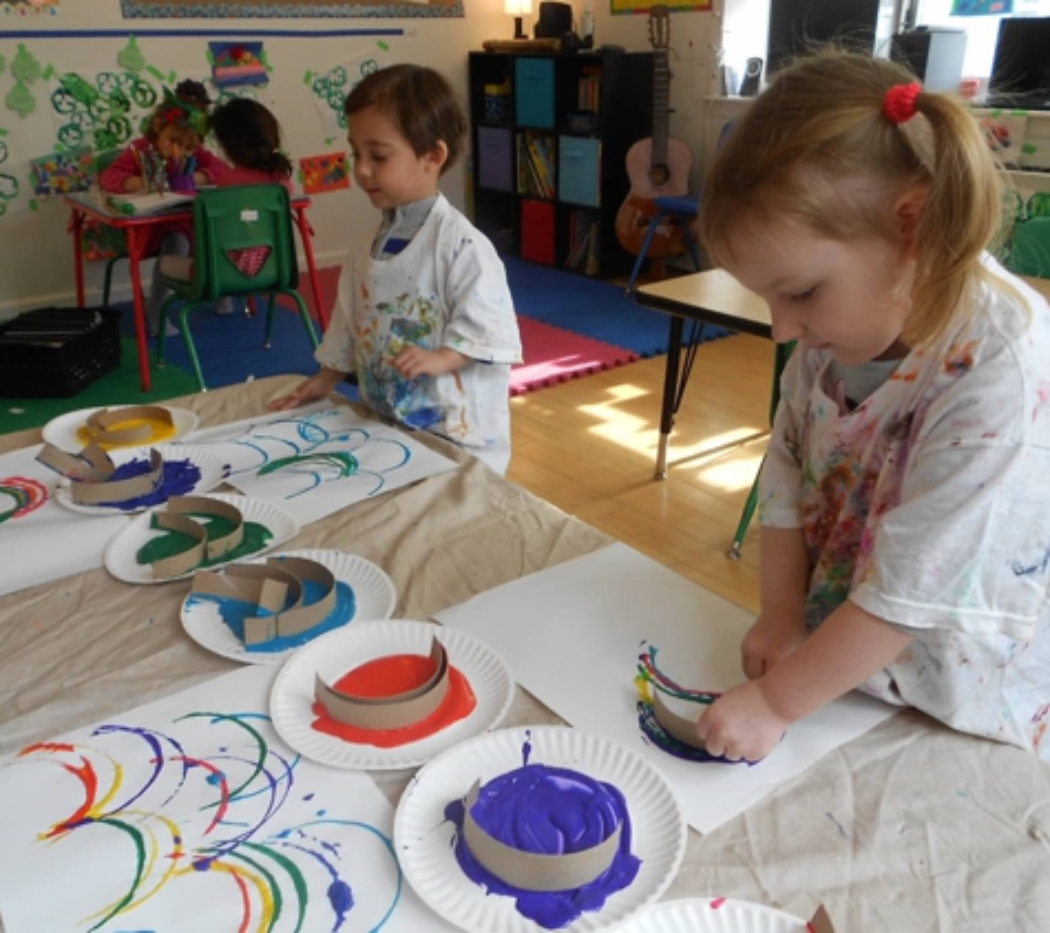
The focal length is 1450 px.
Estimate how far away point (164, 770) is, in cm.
123.0
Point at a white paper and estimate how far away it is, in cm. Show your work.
Position in the image: (602, 655)
Opposite edges: (496, 589), (819, 757)
Span in the image = √((819 - 496)² + (757 - 589)²) = 364 px
Actual span ≈ 34.8 cm
Depth = focal length · actual span / span in the image = 1450 · 34.8 / 364 = 138.6 cm
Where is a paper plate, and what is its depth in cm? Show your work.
Position in the image: (370, 648)
Opposite edges: (270, 704), (511, 677)
Span in the image = √((511 - 270)² + (704 - 677)²) = 243 px
Actual span ≈ 22.3 cm
Depth = focal length · actual span / span in the image = 1450 · 22.3 / 243 = 133.1 cm
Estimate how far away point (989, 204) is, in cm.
113.9
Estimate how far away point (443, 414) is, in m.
1.997
